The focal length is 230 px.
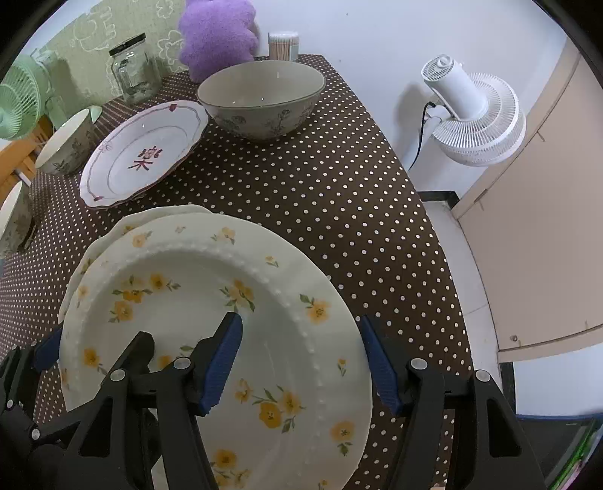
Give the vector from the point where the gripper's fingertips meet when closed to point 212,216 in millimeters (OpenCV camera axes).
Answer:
(-53, -61, 2)

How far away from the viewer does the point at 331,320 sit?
0.107m

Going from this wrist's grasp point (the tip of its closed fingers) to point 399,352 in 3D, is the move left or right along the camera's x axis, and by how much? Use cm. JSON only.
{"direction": "right", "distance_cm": 3.9}

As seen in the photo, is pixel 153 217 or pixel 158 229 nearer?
pixel 158 229

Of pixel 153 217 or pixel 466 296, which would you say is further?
pixel 466 296

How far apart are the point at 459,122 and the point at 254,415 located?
2.098 feet

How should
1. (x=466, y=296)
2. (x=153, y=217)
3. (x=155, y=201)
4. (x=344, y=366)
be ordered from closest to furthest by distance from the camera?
(x=344, y=366)
(x=153, y=217)
(x=155, y=201)
(x=466, y=296)

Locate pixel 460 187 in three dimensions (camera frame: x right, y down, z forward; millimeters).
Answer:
(874, -380, 1002)

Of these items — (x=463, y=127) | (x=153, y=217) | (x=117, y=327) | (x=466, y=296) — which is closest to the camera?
(x=117, y=327)

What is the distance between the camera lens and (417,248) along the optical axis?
18.8cm

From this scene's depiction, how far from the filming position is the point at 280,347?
11.5 cm

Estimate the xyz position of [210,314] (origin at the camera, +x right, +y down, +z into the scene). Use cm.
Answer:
(-5.5, 3.4, 13.2)

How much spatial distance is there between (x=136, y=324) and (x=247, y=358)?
81 millimetres

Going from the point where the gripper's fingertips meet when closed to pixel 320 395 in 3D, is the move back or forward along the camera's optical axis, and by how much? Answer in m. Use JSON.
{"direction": "back", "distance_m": 0.037}

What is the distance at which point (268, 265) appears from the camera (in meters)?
0.118

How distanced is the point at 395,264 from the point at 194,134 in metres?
0.226

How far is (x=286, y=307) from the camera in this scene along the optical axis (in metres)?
0.110

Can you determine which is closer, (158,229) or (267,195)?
(158,229)

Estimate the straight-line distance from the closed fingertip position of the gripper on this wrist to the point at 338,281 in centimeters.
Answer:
5.5

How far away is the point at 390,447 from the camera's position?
0.402 feet

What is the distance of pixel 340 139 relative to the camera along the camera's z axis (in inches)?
9.38

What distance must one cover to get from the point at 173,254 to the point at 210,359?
0.238ft

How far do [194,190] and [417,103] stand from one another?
2.268 feet

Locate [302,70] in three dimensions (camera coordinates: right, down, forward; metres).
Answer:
(0.004, -0.206, 0.194)

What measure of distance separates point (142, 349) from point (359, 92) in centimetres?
67.7

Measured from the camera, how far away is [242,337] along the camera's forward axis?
129 mm

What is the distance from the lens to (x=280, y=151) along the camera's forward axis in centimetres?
22.4
